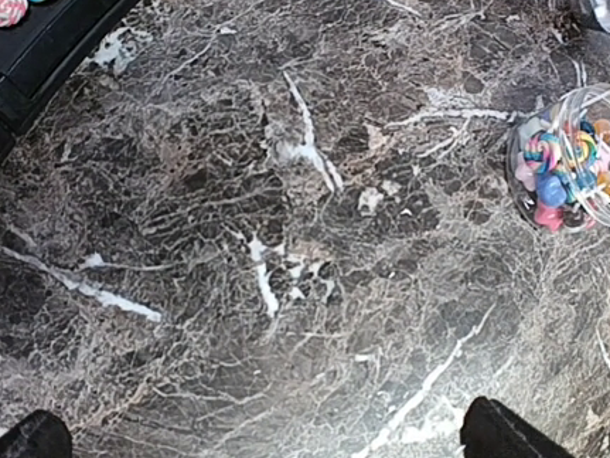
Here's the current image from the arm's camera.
If this photo were mirrored side-to-side, on which side of centre would the jar be: left or right? -> Left
If a marble started at the jar and rolled straight toward the left edge of the photo, would it cross the photo's centre line? -> Yes
